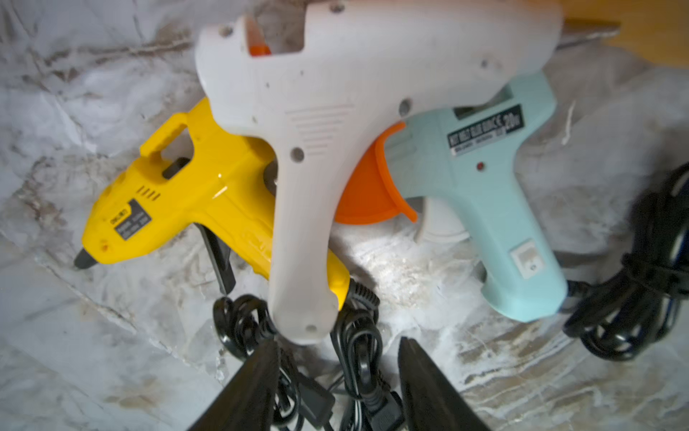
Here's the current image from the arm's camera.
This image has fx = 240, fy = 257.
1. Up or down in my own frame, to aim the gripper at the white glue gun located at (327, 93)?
Up.
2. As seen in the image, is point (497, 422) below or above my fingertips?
Below.
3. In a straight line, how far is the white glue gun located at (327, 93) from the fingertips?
~9 cm.
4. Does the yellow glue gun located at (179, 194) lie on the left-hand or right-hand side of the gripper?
Left.
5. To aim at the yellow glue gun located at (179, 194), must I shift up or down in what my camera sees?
Up.
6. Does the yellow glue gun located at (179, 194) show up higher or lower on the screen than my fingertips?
Higher.
